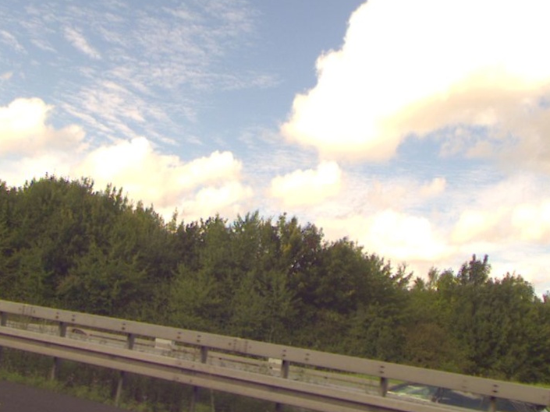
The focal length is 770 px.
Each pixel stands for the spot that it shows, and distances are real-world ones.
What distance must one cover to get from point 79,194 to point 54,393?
187 ft

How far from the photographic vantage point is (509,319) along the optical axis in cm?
5918

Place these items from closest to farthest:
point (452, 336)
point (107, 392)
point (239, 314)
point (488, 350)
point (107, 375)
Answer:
point (107, 392), point (107, 375), point (239, 314), point (488, 350), point (452, 336)

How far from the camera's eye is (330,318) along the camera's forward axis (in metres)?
57.6

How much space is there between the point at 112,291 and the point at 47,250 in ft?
22.2

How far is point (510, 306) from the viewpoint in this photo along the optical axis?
62127mm

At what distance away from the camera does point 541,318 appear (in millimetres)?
60782

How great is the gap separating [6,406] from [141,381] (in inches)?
133

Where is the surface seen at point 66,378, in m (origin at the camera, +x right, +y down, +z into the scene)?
(-3.33, 2.63, 11.88)

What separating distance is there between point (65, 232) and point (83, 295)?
551 centimetres

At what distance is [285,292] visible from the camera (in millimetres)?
56541

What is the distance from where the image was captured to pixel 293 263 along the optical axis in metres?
60.6

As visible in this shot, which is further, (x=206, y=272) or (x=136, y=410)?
(x=206, y=272)

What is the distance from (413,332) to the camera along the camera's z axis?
5913 cm

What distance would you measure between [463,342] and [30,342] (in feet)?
173

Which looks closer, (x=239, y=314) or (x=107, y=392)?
(x=107, y=392)

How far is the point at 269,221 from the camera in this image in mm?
62075

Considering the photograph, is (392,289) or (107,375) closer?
(107,375)

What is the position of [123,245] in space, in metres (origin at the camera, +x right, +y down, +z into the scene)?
(-12.10, 3.02, 60.56)

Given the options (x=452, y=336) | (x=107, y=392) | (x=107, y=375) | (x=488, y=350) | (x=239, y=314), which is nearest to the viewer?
(x=107, y=392)

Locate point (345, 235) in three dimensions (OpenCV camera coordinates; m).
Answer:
(5.41, 2.29, 60.66)

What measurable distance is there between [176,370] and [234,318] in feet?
154

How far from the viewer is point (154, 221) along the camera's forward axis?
3067 inches
